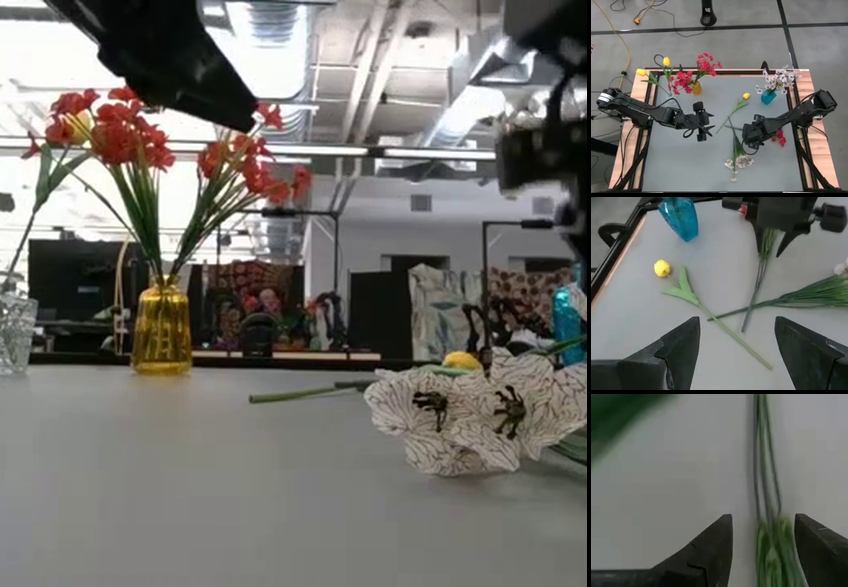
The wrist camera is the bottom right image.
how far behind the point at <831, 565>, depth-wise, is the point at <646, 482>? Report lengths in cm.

6.9 cm.

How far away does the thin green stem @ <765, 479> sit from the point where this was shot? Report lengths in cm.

14.1 cm.

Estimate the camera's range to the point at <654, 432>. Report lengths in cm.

13.2 cm.

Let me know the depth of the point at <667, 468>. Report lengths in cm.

13.5 cm.

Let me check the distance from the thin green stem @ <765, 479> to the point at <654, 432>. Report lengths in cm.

7.3 cm.

